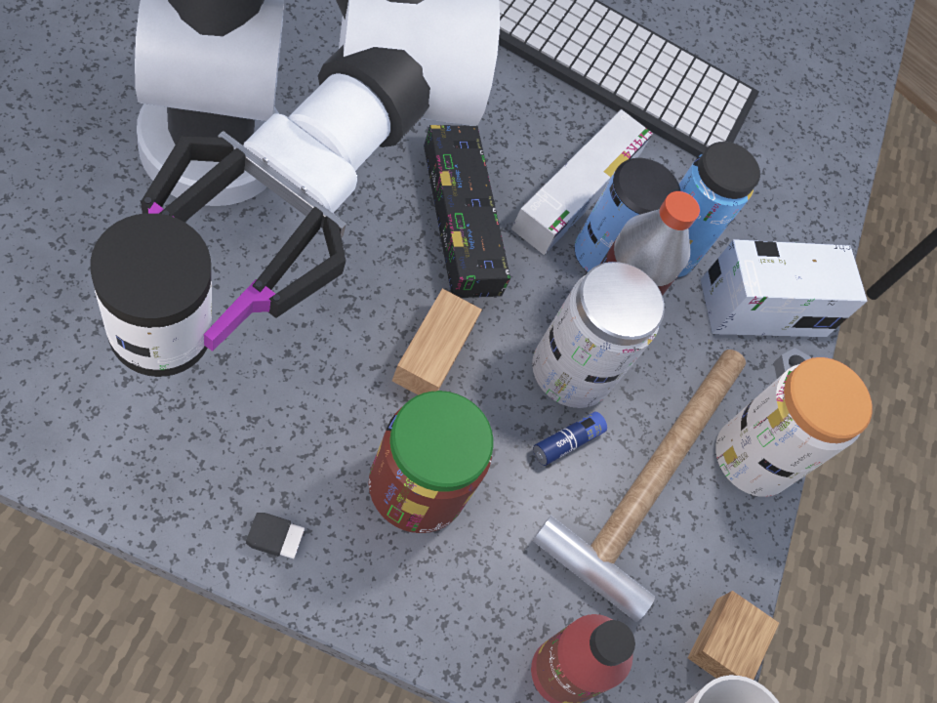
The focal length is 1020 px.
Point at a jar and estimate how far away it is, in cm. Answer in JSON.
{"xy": [794, 427], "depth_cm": 83.8}
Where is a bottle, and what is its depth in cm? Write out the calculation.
Pixel: (583, 659)
Edges: (567, 626), (600, 693)
Span in pixels = √((600 − 567)² + (693 − 626)²) = 75 px
Physical span ≈ 5.3 cm
Depth = focal length × physical span ÷ span in pixels = 1020 × 5.3 ÷ 75 = 72.1 cm
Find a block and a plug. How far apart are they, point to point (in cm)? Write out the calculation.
Block: at (733, 638), depth ≈ 84.5 cm
Plug: at (274, 535), depth ≈ 81.7 cm
Offset across the image ≈ 38.7 cm
Depth offset = 84.5 − 81.7 = 2.8 cm
Total distance = √(offset across the image² + depth offset²) = √(38.7² + 2.8²) = 38.8 cm
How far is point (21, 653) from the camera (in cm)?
151.7
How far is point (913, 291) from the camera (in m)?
2.241
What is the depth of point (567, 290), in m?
1.004
